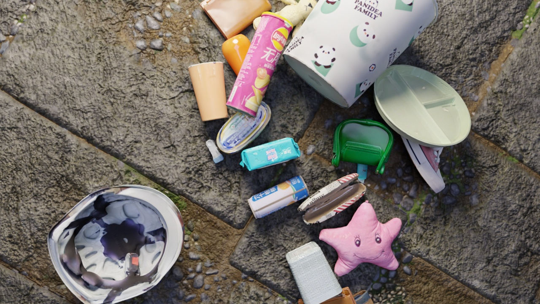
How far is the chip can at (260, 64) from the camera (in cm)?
81.9
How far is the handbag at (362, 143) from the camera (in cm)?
87.9
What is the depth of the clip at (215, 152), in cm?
89.1
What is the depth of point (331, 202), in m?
0.852
